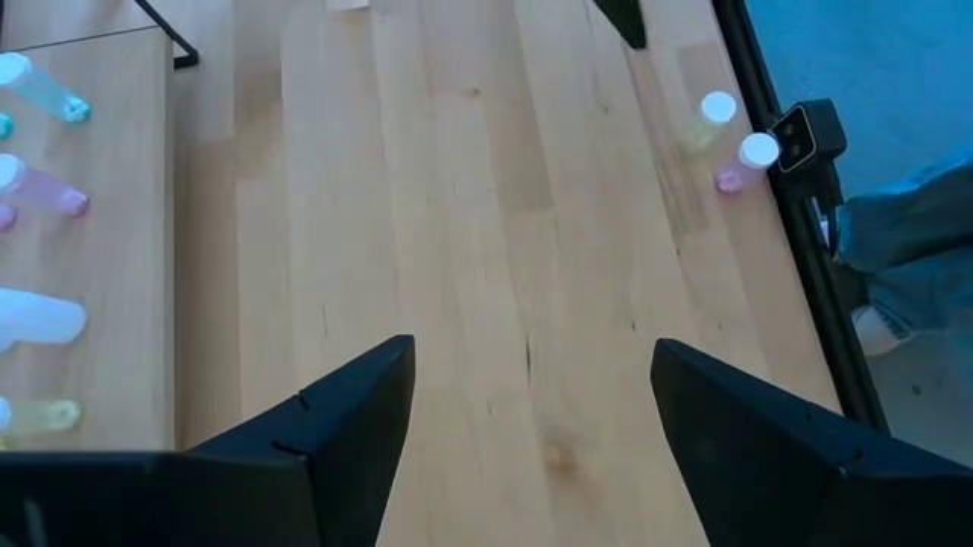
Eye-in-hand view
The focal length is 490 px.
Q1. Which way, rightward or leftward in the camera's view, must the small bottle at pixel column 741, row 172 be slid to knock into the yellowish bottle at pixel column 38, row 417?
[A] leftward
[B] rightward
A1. A

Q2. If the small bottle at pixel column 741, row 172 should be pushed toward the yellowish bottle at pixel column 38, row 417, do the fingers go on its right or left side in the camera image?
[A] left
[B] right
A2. B

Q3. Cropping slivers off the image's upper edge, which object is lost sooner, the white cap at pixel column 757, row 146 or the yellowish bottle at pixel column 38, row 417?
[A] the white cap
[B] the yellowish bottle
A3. A

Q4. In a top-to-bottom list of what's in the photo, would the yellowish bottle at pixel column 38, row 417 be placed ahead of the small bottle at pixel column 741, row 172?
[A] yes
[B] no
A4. B

